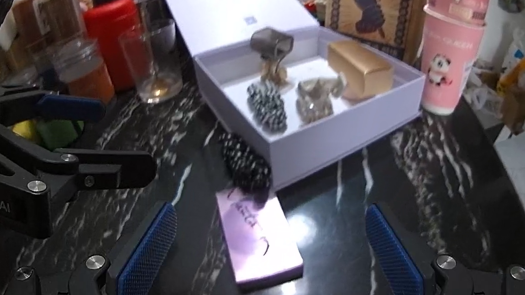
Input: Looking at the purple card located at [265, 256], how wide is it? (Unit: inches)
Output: ~1.9 in.
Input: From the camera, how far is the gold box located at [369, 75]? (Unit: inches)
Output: ~12.0 in.
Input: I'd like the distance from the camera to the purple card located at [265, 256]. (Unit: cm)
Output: ~19.0 cm.
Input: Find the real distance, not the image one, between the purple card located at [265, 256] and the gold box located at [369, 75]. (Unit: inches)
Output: ~8.9 in.
